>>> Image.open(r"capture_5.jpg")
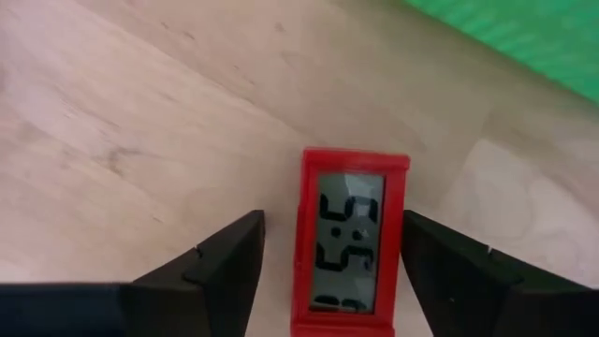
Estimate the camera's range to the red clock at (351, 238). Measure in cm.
10.0 centimeters
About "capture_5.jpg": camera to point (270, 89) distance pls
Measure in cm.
11.2 centimeters
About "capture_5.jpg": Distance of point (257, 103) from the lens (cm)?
11.2 centimeters
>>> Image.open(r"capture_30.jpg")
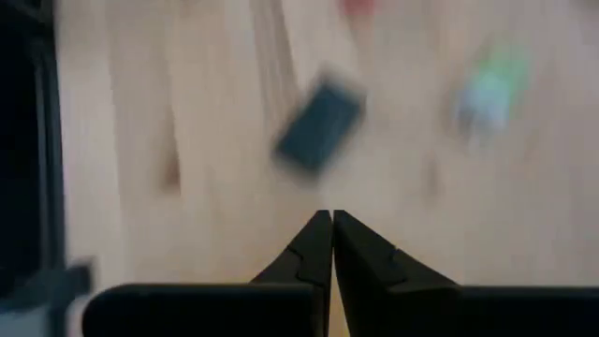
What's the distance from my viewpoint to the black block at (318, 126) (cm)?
19.2 centimeters
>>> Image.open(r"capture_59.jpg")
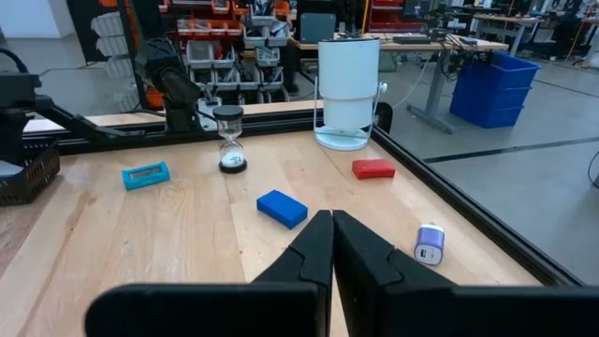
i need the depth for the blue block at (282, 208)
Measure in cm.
39.1 centimeters
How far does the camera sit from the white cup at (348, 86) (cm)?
51.3 centimeters
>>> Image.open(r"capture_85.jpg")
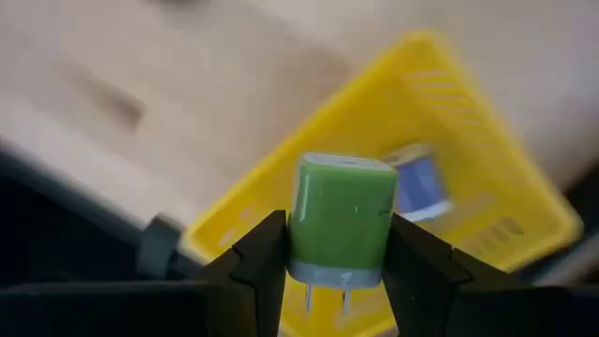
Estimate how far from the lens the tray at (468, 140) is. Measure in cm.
17.7 centimeters
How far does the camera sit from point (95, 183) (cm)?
23.9 centimeters
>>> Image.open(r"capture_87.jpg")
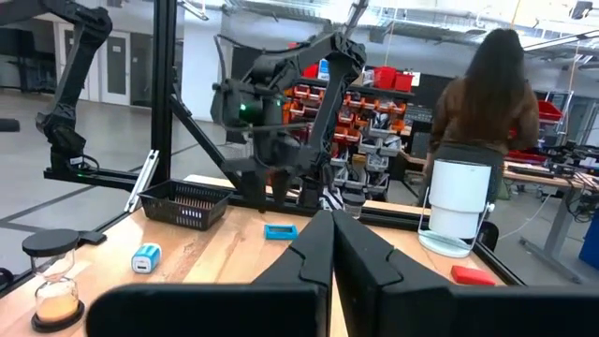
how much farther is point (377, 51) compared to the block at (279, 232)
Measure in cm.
382.8 centimeters
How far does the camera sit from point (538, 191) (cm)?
424.5 centimeters
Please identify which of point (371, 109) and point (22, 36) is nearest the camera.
Point (371, 109)
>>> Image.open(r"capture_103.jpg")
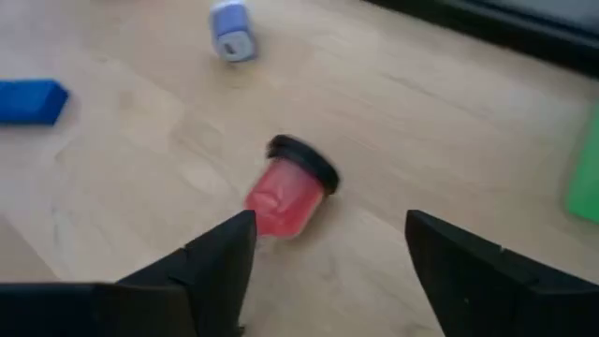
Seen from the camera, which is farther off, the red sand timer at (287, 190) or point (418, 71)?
Point (418, 71)
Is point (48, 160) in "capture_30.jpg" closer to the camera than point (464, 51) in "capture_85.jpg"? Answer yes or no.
No
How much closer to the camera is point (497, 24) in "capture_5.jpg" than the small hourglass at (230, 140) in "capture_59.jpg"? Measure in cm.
38.6 centimeters
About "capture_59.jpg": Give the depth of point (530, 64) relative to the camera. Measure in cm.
262.4 centimeters
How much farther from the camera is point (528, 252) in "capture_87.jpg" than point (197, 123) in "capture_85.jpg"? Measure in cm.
245.1 centimeters
